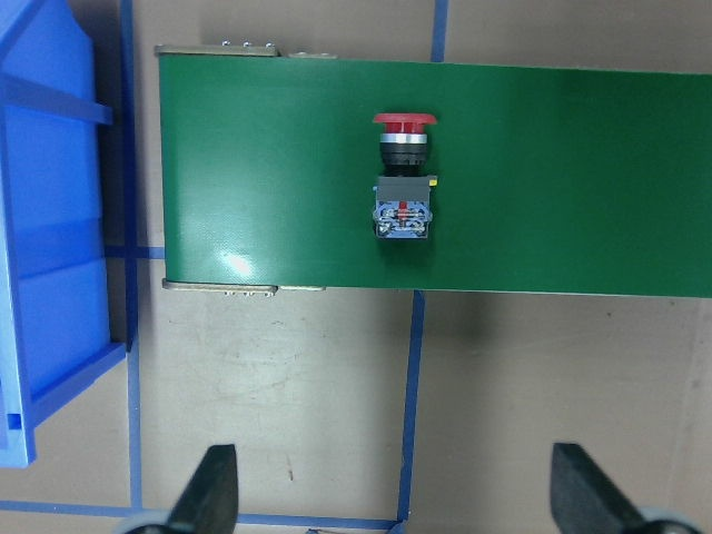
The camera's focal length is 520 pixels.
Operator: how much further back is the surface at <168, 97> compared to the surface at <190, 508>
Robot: 8.9 inches
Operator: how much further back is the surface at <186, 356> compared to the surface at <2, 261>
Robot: 6.0 inches
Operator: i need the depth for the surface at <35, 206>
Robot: 12.7 inches
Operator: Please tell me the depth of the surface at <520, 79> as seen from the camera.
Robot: 13.3 inches
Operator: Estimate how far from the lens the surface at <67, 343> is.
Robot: 14.3 inches
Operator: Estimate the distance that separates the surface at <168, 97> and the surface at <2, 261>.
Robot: 5.5 inches
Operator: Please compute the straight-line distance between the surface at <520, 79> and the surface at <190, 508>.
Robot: 12.6 inches
